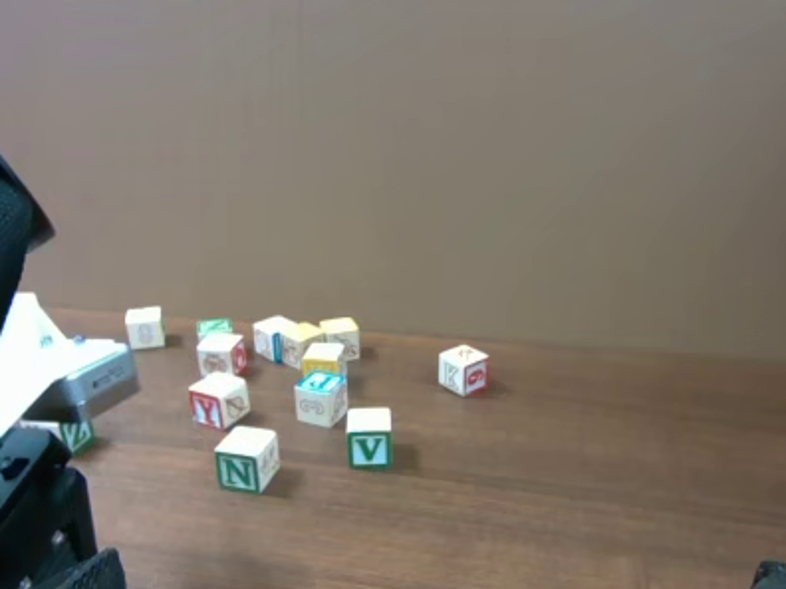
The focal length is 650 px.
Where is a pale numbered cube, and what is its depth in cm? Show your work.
Pixel: (219, 393)
Endpoints: (191, 401), (249, 401)
Apparent size = 249 - 191 = 58 px
Actual size: about 4.1 cm
Distance from the camera = focal length * actual size / apparent size = 650 * 4.1 / 58 = 45.9 cm
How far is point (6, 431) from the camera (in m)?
0.252
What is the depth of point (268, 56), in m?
0.561
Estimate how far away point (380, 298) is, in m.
0.644
